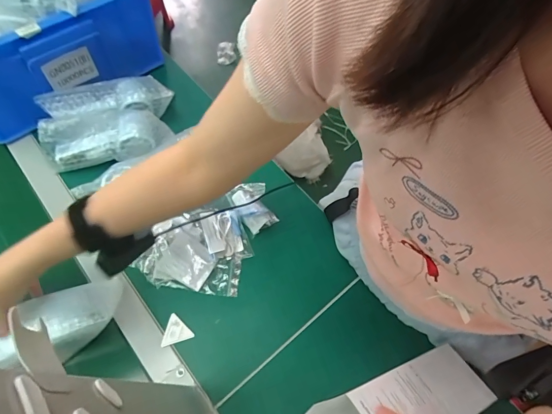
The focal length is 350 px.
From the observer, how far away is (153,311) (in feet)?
1.557

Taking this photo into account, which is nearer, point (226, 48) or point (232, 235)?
point (232, 235)

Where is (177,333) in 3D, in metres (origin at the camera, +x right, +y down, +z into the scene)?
(-0.132, 0.170, 0.469)

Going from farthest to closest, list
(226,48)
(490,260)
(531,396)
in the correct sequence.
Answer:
(226,48) > (531,396) > (490,260)

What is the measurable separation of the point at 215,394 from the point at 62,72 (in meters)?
0.555

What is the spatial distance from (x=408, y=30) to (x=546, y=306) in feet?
0.583

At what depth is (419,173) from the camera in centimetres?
20.9

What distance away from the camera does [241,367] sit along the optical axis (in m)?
0.460

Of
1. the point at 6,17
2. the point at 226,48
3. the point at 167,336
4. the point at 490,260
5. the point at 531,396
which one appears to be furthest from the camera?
the point at 226,48

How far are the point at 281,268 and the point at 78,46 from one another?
479 millimetres

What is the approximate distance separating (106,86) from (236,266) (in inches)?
14.53

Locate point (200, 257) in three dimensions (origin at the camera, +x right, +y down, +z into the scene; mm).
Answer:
(-108, 72, 502)

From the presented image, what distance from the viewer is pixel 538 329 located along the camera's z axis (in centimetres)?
21.6

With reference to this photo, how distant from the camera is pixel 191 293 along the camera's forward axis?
49.5cm

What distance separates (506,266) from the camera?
0.669ft

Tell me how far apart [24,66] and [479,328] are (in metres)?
0.674

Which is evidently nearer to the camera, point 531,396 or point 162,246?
point 531,396

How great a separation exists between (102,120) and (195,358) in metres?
0.392

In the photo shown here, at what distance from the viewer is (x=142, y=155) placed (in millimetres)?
549

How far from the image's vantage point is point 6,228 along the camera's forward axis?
1.171 meters

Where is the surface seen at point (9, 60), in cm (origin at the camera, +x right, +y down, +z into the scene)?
(-37.7, -20.8, 49.3)

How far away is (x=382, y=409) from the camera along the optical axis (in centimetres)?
32.8
